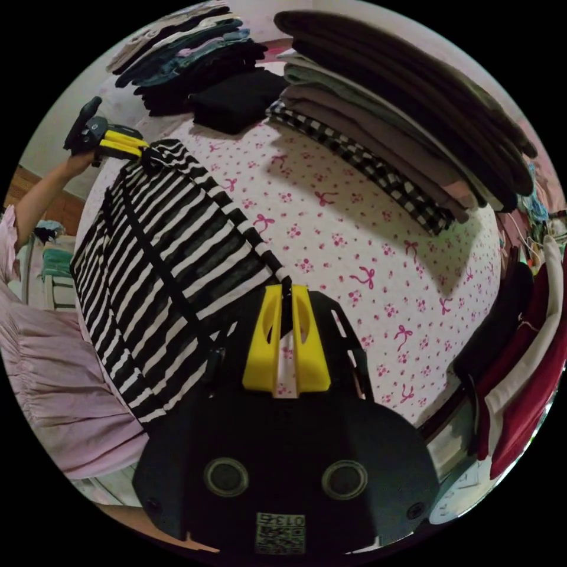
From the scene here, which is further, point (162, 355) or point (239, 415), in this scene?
point (162, 355)

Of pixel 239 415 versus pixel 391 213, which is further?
pixel 391 213

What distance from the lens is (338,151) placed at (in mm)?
178

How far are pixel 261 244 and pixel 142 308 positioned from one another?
19.7 cm

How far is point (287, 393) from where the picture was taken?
167mm

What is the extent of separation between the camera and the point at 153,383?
0.18 m

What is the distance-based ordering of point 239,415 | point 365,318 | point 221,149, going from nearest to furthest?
point 239,415, point 365,318, point 221,149

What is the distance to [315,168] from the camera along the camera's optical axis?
0.18 metres

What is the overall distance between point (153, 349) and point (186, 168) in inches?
10.95

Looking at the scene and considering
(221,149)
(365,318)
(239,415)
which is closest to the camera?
(239,415)

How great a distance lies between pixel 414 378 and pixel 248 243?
269 millimetres

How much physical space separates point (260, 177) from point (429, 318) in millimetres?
285

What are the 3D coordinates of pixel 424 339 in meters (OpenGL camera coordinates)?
(0.177, -0.065, -0.156)

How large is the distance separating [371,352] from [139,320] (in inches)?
12.38

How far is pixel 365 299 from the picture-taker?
168 millimetres

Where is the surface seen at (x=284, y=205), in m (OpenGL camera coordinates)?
(0.000, 0.099, -0.184)

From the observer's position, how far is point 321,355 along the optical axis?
6.9 centimetres

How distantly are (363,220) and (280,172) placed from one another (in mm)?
124

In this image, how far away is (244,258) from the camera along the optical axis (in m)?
0.18

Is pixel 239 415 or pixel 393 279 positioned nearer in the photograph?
pixel 239 415

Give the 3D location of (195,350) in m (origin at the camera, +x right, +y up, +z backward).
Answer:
(-0.107, -0.075, -0.173)

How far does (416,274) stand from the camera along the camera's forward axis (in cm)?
16.4

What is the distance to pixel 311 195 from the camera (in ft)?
0.60
